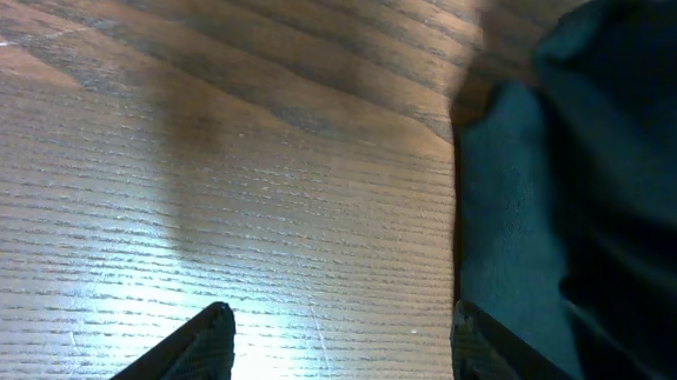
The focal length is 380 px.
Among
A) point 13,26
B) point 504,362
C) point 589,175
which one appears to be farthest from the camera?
point 589,175

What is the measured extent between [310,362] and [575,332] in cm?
13.7

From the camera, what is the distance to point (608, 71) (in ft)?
0.511

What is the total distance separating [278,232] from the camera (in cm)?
15.5

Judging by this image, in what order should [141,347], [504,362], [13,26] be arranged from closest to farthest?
[504,362] < [13,26] < [141,347]

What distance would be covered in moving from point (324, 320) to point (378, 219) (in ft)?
0.165

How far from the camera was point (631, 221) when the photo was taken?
0.159m

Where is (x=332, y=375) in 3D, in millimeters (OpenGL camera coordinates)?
(-3, -84, -173)

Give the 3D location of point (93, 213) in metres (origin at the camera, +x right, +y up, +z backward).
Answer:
(-0.087, -0.008, -0.135)

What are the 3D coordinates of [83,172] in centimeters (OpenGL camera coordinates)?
(-8.9, 0.6, -13.2)

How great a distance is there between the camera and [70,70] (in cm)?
12.6

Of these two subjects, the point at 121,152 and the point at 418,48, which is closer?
the point at 121,152

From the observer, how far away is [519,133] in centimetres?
17.6

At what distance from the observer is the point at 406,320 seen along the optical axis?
180 mm

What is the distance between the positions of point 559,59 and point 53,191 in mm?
212

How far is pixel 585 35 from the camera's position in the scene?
16.6 cm

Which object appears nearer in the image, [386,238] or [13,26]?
[13,26]

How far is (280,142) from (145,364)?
9.9cm

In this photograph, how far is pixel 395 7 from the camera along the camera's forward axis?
155 mm

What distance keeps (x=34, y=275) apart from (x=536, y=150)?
8.29 inches

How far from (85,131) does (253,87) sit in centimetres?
6.0

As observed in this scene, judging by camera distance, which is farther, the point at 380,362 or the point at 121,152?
the point at 380,362

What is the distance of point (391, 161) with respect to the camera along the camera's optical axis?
165 mm
